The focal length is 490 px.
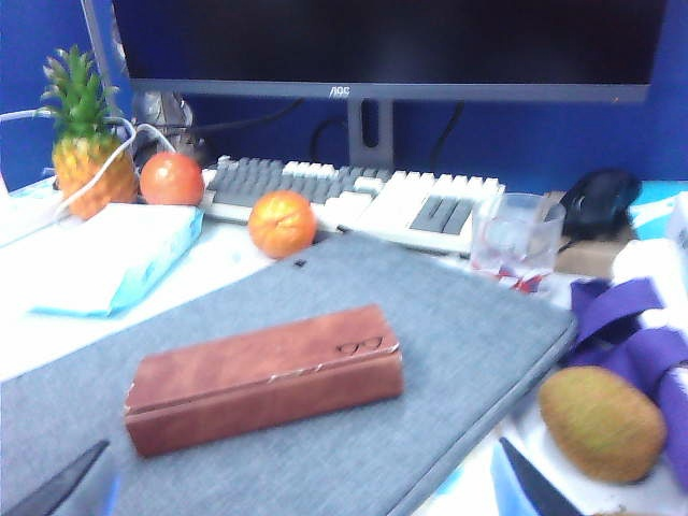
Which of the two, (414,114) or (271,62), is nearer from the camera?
(271,62)

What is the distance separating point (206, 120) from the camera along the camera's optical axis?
0.779 metres

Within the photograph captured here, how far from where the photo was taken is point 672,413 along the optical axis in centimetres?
27.6

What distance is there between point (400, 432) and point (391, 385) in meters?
0.028

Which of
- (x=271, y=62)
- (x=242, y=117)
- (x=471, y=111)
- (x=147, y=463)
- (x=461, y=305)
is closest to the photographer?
(x=147, y=463)

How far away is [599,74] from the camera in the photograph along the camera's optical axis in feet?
1.500

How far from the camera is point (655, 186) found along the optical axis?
0.524 m

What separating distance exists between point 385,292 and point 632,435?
207 mm

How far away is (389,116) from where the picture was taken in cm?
64.6

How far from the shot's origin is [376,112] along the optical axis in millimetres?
653

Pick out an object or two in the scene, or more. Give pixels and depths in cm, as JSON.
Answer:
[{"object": "sleeve", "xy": [452, 354], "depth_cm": 34.2}]

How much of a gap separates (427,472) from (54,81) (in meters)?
0.718

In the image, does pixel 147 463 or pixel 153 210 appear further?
pixel 153 210

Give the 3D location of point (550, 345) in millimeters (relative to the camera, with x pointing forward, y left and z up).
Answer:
(349, -143, -63)

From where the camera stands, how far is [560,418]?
0.286 m

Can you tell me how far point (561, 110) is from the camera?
1.945ft

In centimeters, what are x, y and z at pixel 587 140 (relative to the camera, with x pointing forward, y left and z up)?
(59.7, -28.8, 14.1)

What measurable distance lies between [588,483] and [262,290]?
0.947 ft
